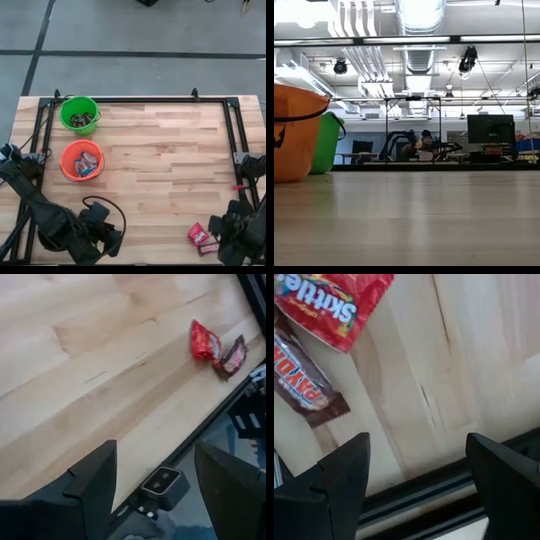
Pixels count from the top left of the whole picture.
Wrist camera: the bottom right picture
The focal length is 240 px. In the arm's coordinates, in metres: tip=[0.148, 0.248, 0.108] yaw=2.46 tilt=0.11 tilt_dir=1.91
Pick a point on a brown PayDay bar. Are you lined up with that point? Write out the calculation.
Brown PayDay bar: at (289, 367)
Where the gripper would land: (403, 375)
Error right in the picture ~ -0.086 m
Error up in the picture ~ 0.017 m
Picture right, in the arm's axes = (cos(yaw), sin(yaw)) = (cos(2.46), sin(2.46)) = (-0.777, 0.630)
Picture up, in the arm's axes = (-sin(yaw), cos(yaw)) = (-0.630, -0.777)
Move = error right * picture right + error up * picture up = -0.086 * (-0.777, 0.630) + 0.017 * (-0.630, -0.777) = (0.056, -0.067) m
New position = tip + move = (0.148, 0.248) + (0.056, -0.067) = (0.204, 0.181) m
Length of the move = sqrt(0.056**2 + (-0.067)**2) = 0.087 m
Lined up (within 0.02 m)? 0.087 >= 0.02, so no
